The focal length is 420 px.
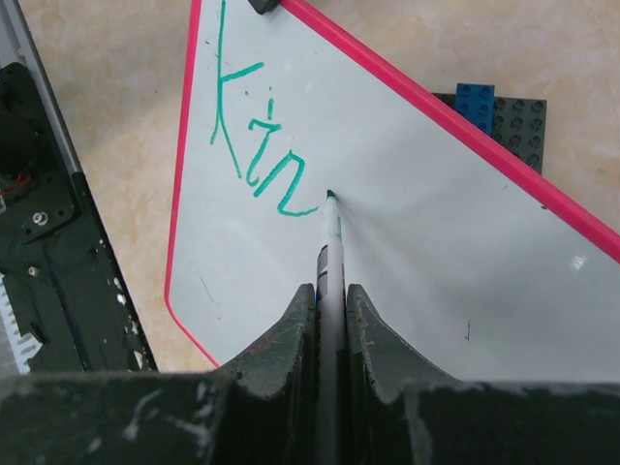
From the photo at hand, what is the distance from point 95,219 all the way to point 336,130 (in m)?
0.360

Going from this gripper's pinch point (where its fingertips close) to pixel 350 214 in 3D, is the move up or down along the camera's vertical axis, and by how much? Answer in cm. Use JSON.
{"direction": "up", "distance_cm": 2.9}

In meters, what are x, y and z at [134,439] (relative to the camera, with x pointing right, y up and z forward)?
(-0.013, -0.015, 0.031)

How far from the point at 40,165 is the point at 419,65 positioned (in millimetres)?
402

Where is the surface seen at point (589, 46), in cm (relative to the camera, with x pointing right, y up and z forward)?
(25.3, 16.9, 35.5)

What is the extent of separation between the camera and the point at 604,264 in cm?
12.4

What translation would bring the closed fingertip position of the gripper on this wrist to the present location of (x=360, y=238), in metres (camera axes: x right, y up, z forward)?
(0.014, 0.019, 0.039)

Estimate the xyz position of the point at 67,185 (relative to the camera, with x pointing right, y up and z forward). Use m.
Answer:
(-0.249, 0.048, 0.453)

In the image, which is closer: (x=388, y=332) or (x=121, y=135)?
(x=388, y=332)

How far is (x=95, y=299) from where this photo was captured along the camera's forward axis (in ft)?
1.413

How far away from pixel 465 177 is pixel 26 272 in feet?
1.519

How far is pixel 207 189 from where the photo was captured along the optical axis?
0.252 metres

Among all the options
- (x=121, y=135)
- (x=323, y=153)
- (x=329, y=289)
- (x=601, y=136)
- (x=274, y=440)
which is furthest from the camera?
(x=121, y=135)

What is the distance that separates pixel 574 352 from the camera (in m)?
0.143

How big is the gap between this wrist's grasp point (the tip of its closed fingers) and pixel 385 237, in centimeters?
4.1

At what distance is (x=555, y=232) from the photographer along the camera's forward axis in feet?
0.425

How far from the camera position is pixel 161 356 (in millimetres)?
408

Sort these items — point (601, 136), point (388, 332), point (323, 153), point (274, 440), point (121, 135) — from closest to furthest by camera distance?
point (274, 440)
point (388, 332)
point (323, 153)
point (601, 136)
point (121, 135)

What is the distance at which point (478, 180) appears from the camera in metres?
0.140

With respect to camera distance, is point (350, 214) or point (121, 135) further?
point (121, 135)

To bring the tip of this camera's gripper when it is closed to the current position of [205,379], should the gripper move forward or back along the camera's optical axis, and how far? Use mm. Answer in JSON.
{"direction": "back", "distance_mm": 114}

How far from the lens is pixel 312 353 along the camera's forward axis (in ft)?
0.272

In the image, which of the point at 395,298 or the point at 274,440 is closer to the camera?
the point at 274,440

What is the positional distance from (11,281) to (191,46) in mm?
375

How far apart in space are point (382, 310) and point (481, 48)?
30.2cm

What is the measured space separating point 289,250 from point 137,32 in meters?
0.377

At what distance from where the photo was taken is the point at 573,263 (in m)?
0.130
